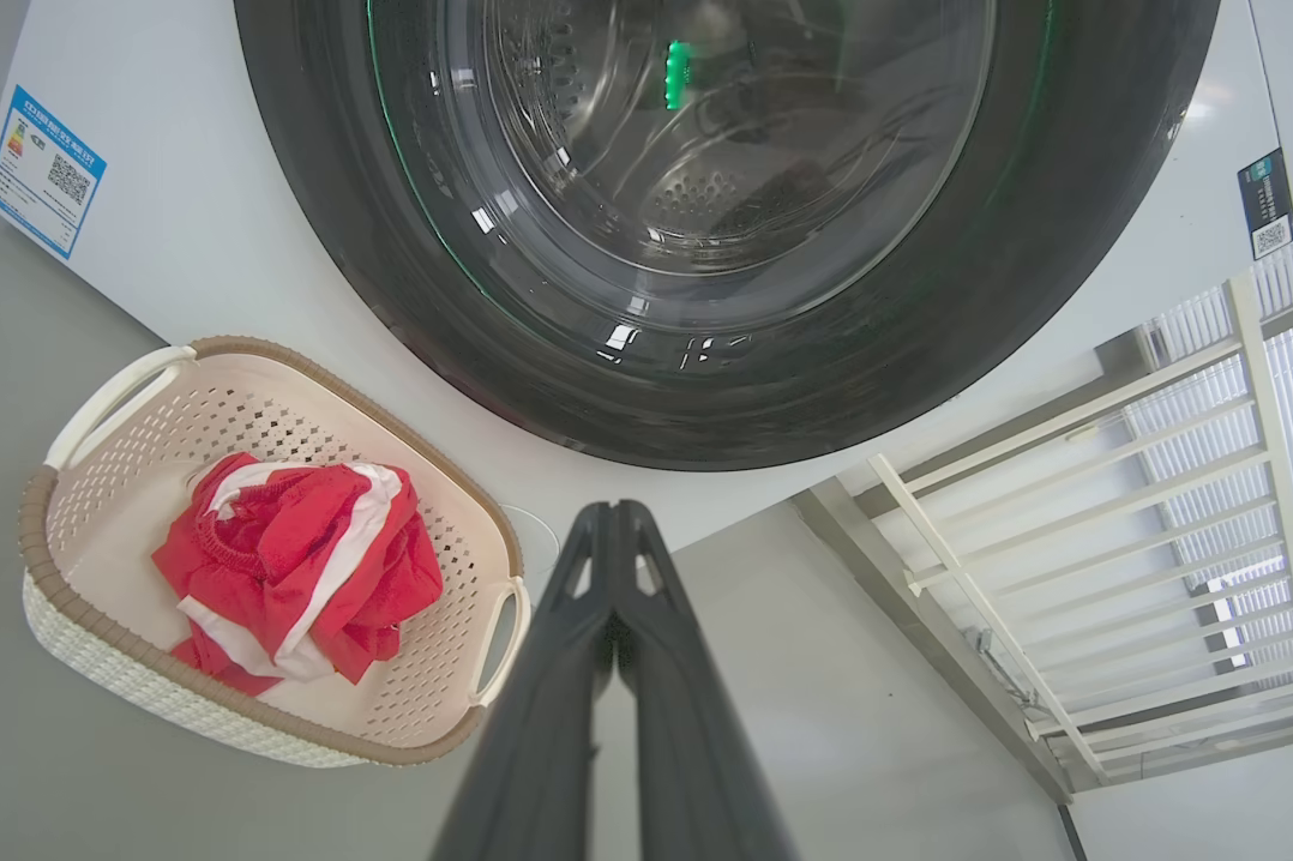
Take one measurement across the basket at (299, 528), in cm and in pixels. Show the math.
Actual size ≈ 24.7 cm
Endpoints: (180, 725), (375, 404)
Apparent size = √((375 − 180)² + (725 − 404)²) = 376 px
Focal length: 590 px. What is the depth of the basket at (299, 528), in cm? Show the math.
Depth = focal length × actual size / apparent size = 590 × 24.7 / 376 = 38.8 cm
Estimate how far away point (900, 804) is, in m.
1.23
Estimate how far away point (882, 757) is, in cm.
127.1
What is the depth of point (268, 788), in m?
0.41
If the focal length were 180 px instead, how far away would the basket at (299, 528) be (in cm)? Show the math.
Depth = focal length × actual size / apparent size = 180 × 24.7 / 376 = 11.8 cm
